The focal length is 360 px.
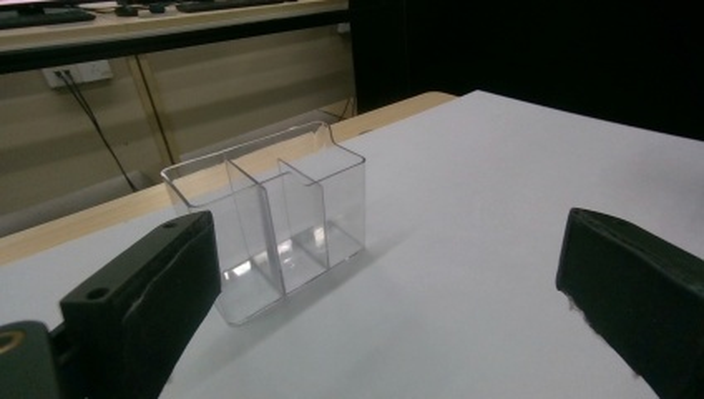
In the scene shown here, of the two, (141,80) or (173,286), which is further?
(141,80)

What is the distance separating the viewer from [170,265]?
0.069 metres

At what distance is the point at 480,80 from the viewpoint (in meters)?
1.276

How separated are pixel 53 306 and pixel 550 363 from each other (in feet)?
1.149

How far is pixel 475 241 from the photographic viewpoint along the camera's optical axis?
1.040 feet

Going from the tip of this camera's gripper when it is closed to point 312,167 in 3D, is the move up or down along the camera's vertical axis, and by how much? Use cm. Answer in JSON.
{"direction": "up", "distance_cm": 3.4}

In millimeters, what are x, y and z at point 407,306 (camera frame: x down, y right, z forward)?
(77, 40, 260)

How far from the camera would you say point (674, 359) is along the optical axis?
0.063 m

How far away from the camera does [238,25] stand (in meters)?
1.035

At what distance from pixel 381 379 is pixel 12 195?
4.662 feet

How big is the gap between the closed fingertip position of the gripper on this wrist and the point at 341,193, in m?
0.150

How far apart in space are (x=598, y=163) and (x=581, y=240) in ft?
1.388

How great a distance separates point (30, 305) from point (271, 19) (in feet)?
3.451

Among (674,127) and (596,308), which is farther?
(674,127)

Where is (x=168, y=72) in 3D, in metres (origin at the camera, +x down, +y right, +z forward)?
(-0.467, -0.677, 1.315)

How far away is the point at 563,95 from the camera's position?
1.063 metres

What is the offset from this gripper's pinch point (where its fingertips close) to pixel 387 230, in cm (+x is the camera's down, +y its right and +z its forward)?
(2.1, 2.3, 22.1)

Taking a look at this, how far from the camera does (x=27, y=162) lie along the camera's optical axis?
1118 mm

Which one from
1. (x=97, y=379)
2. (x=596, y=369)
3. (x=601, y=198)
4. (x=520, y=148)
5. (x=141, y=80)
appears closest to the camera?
(x=97, y=379)

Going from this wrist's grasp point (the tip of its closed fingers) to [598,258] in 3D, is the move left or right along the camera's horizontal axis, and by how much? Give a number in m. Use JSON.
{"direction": "right", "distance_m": 0.043}

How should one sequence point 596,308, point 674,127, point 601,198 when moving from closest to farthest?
point 596,308 < point 601,198 < point 674,127

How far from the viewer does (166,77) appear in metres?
1.316

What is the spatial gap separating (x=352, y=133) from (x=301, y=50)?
126.3cm

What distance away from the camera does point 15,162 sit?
1.100 m

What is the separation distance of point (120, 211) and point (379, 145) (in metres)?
0.324

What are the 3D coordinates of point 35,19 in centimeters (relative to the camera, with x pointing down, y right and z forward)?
(-59.5, -104.8, 118.5)

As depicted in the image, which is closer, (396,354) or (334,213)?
(396,354)
